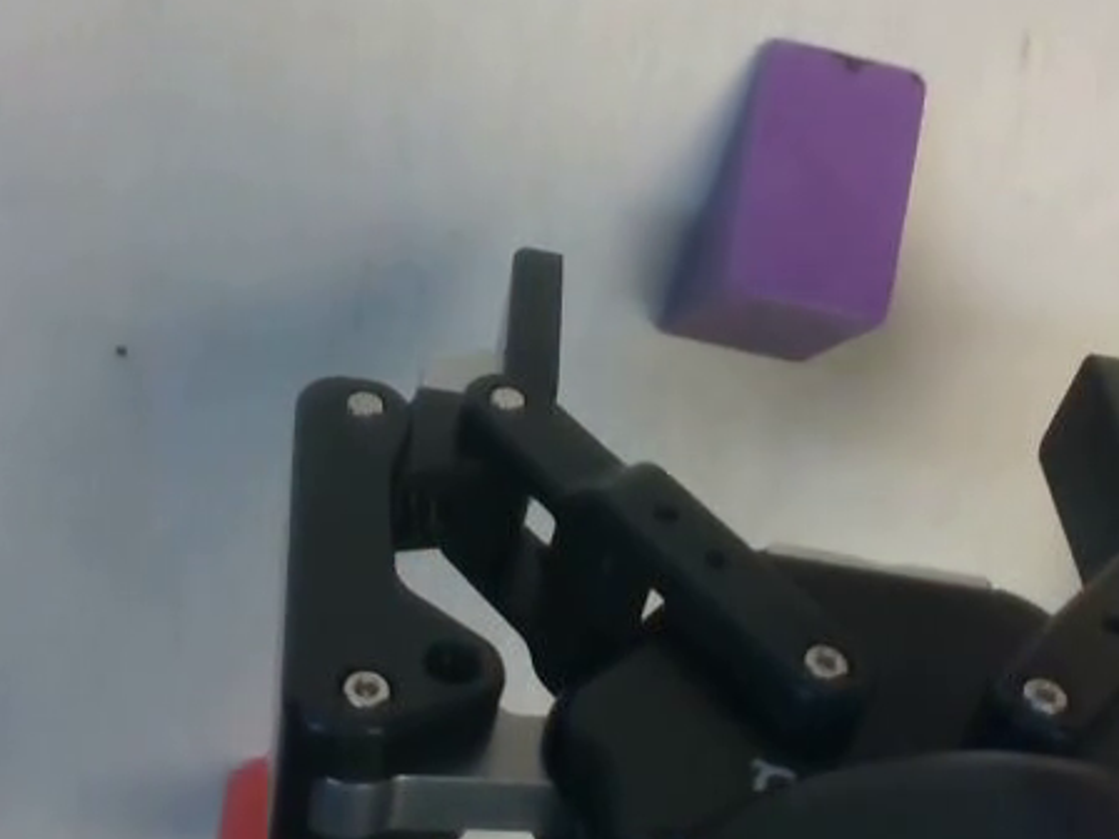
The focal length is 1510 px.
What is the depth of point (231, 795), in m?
0.362
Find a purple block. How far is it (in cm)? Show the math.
Position in the image: (790, 265)
Opposite edges: (765, 354), (842, 56)
Span in the image = √((842 − 765)² + (354 − 56)²) = 308 px
Actual span ≈ 5.4 cm
Distance = focal length × actual span / span in the image = 1510 × 5.4 / 308 = 26.5 cm
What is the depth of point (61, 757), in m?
0.361
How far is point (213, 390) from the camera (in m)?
0.291
